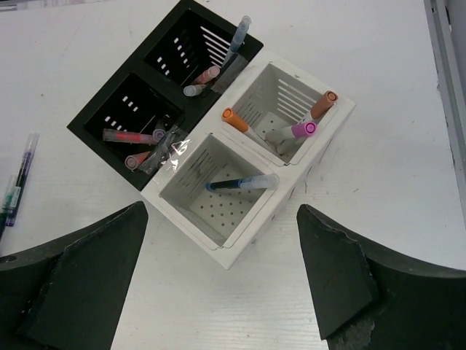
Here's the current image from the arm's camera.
distance camera to the white container at [263, 214] (m)	0.245
gripper lateral delta to the white container at [263, 214] (m; positive means left)	-0.032
